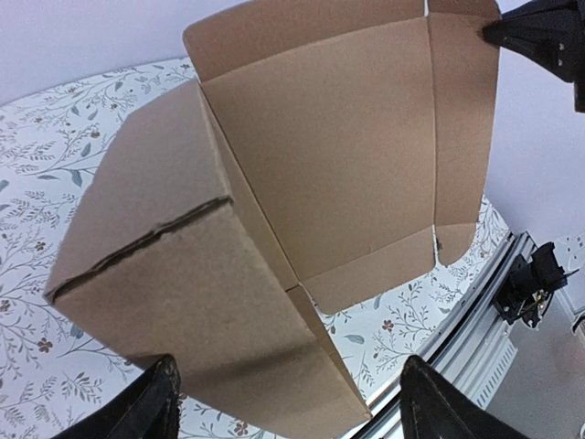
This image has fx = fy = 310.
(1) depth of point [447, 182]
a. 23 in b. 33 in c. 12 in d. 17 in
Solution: c. 12 in
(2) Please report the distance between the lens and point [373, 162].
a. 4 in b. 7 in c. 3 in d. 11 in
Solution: d. 11 in
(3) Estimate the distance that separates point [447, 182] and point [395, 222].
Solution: 3 in.
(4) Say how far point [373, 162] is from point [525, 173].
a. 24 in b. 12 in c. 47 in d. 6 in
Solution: a. 24 in
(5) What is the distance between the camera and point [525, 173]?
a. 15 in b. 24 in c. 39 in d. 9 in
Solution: b. 24 in
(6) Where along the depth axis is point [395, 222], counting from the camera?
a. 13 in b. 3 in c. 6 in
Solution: a. 13 in
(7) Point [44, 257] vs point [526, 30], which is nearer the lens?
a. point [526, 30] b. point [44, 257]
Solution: a. point [526, 30]
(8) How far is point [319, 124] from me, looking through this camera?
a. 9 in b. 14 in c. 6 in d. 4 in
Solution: a. 9 in
